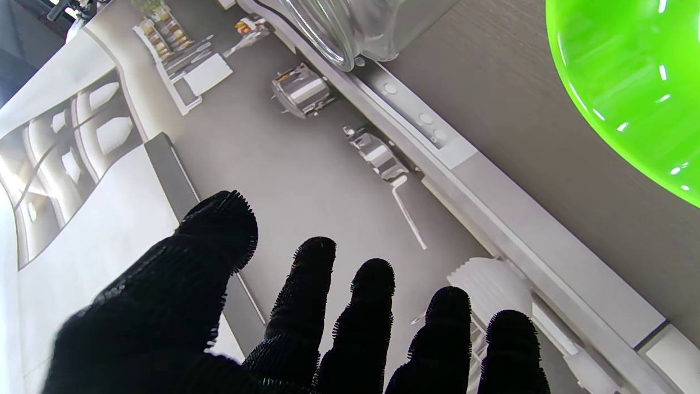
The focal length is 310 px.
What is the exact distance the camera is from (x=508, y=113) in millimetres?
359

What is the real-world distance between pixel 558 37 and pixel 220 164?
0.558 metres

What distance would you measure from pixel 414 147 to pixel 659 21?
0.376 m

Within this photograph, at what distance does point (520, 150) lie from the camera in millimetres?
393

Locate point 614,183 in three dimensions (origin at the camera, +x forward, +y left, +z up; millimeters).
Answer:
(289, -244, 12)

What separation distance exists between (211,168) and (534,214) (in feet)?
1.832

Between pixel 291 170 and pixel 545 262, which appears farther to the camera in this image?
pixel 291 170

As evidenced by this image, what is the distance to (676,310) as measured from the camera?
1.119 feet

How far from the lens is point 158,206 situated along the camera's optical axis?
560 millimetres

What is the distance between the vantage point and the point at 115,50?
830mm

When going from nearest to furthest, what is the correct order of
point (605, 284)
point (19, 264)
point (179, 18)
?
point (605, 284), point (19, 264), point (179, 18)

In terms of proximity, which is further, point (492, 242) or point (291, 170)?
point (291, 170)

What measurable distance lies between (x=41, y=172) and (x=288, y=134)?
61.9 centimetres

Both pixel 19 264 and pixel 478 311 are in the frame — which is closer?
pixel 478 311

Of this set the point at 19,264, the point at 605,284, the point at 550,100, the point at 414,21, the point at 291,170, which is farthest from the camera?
the point at 19,264

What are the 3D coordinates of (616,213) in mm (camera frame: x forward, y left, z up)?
(316, -269, -17)

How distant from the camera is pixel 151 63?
77.0 centimetres

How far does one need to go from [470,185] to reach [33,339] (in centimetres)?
85.8

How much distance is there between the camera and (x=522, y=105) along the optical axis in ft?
1.066

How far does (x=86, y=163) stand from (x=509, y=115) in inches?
32.06

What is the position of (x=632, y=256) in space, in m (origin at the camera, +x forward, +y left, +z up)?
(0.345, -0.313, -0.067)

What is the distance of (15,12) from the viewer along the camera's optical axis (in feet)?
8.447

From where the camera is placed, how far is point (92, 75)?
0.812m
